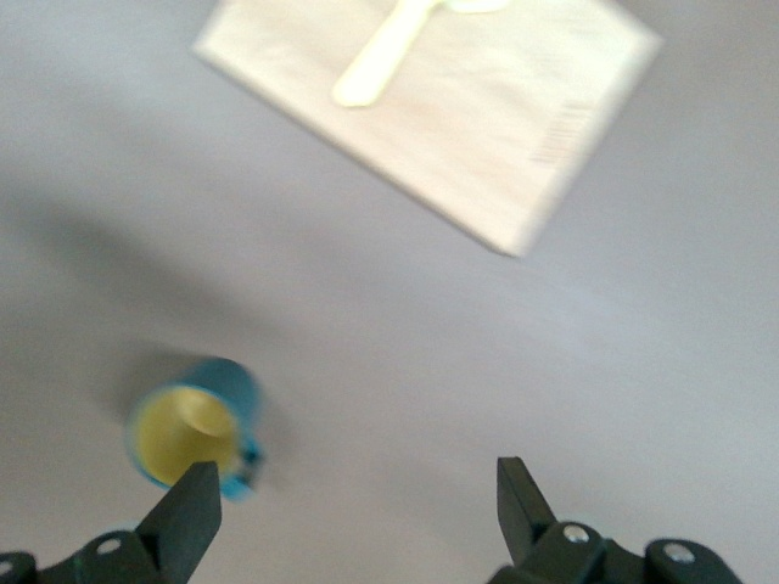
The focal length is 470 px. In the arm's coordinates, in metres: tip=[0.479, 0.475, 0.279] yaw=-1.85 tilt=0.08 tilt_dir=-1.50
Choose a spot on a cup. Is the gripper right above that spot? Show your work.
Cup: pixel (196, 419)
Spot straight below the gripper: (355, 332)
Gap right in the picture ≈ -0.143 m
Gap up in the picture ≈ -0.071 m
Picture right, in the arm's axes = (cos(yaw), sin(yaw)) = (cos(-1.85), sin(-1.85)) = (-0.276, -0.961)
Picture up, in the arm's axes = (-sin(yaw), cos(yaw)) = (0.961, -0.276)
Move = gap right * picture right + gap up * picture up = -0.143 * (-0.276, -0.961) + (-0.071) * (0.961, -0.276) = (-0.029, 0.157) m
New position = tip + move = (0.479, 0.475) + (-0.029, 0.157) = (0.450, 0.632) m
Distance to move = sqrt((-0.029)^2 + 0.157^2) = 0.160 m
Lined up (within 0.02 m)? 0.160 >= 0.02, so no
